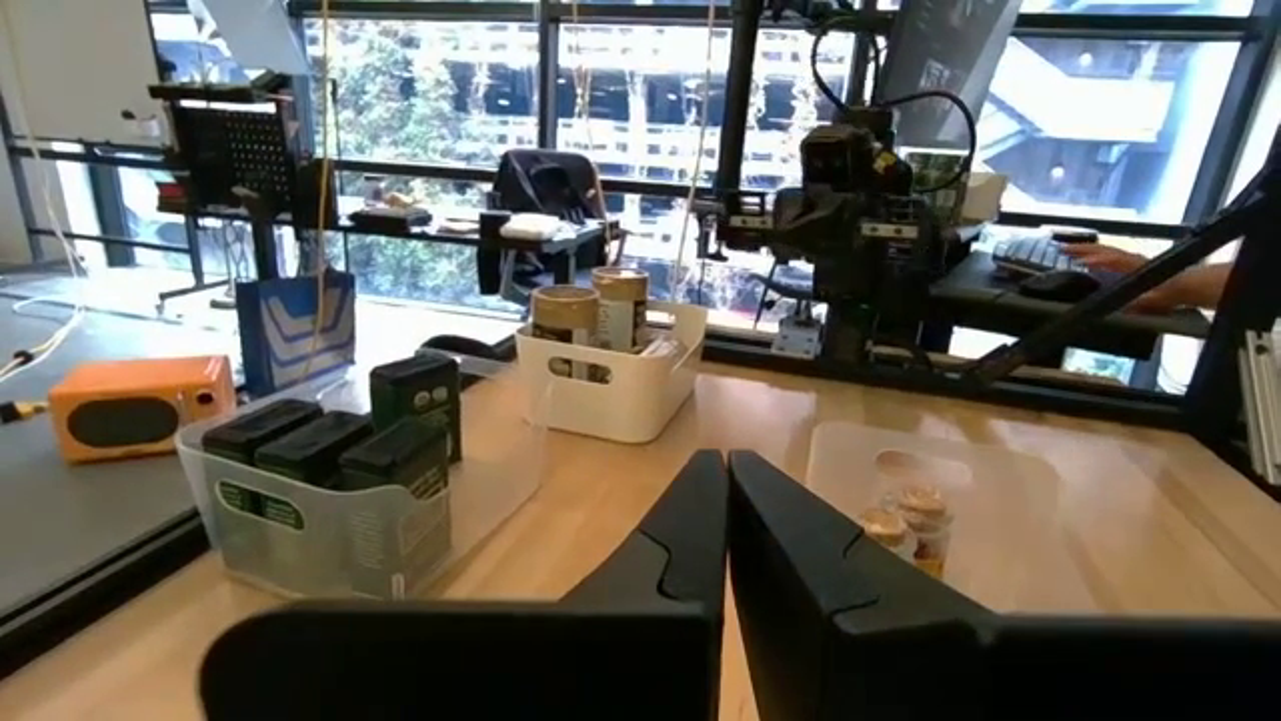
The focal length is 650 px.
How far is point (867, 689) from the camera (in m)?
0.050
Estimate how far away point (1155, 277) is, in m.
0.638
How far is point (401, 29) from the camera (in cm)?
343.8
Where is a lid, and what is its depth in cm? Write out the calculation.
Position in the image: (393, 449)
Edge pixels: (356, 471), (437, 424)
Size in the image = sqrt((437 - 356)^2 + (471 - 424)^2) = 94 px
Real size: about 5.1 cm
Distance from the camera = focal length * real size / size in the image = 650 * 5.1 / 94 = 35.3 cm
